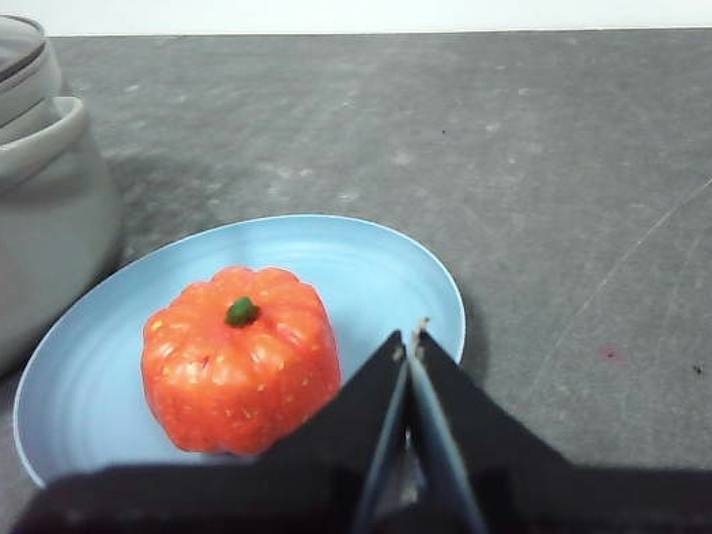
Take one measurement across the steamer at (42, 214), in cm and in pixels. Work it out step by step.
Physical size ≈ 16.3 cm
Edge pixels: (42, 29), (42, 334)
Apparent size = 334 - 29 = 305 px
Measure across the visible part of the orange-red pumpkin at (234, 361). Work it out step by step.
Physical size ≈ 7.7 cm
Edge pixels: (154, 415), (321, 304)
Apparent size = sqrt((321 - 154)^2 + (415 - 304)^2) = 201 px
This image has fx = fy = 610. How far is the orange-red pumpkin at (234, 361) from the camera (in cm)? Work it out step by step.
Depth = focal length * physical size / apparent size = 610 * 7.7 / 201 = 23.4 cm
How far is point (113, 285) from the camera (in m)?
0.328
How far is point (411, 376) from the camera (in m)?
0.110
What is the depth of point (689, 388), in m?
0.269
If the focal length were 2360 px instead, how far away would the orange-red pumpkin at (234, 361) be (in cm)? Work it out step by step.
Depth = focal length * physical size / apparent size = 2360 * 7.7 / 201 = 90.4 cm
